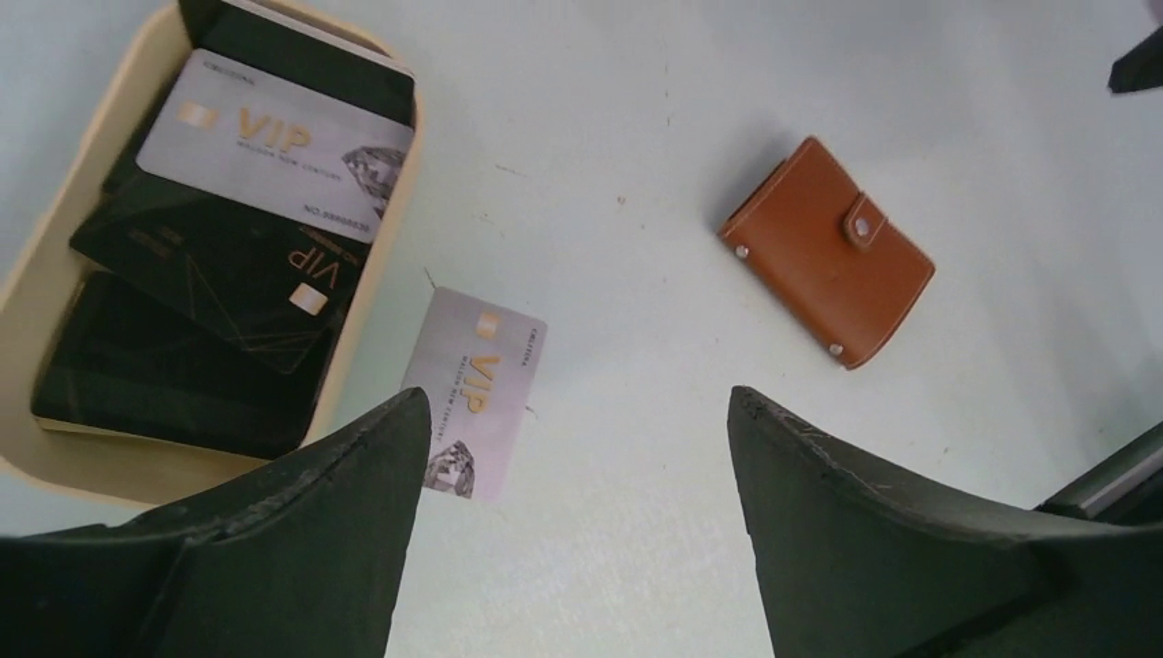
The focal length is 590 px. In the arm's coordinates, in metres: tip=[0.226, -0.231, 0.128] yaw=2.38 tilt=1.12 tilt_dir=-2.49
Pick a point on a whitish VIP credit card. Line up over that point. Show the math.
Whitish VIP credit card: pixel (482, 342)
Spot straight below the gripper: (497, 427)
Error right in the picture ≈ -0.008 m
Error up in the picture ≈ 0.038 m
Picture right, in the arm's axes = (cos(yaw), sin(yaw)) = (cos(2.38), sin(2.38)) = (-0.724, 0.690)
Picture up, in the arm's axes = (-sin(yaw), cos(yaw)) = (-0.690, -0.724)
Move = error right · picture right + error up · picture up = -0.008 · (-0.724, 0.690) + 0.038 · (-0.690, -0.724) = (-0.020, -0.033) m
Target = tip + move = (0.226, -0.231) + (-0.020, -0.033) = (0.206, -0.264) m
Distance to move = √((-0.020)² + (-0.033)²) = 0.039 m
Lined up already (within 0.02 m)? 0.039 ≥ 0.02, so no
